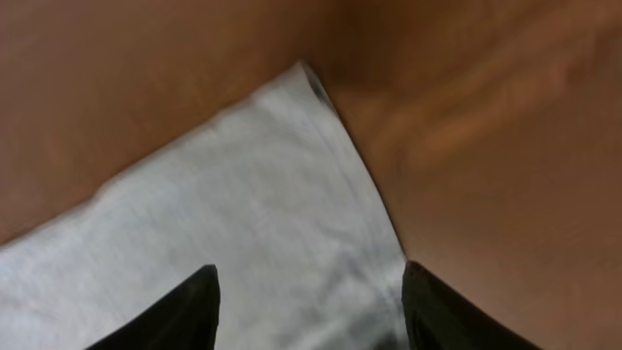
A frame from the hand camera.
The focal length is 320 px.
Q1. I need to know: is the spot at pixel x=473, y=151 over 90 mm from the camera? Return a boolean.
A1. True

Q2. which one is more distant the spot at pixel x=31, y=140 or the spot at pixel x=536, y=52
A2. spot at pixel x=31, y=140

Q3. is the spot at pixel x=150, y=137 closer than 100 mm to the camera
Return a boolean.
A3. False

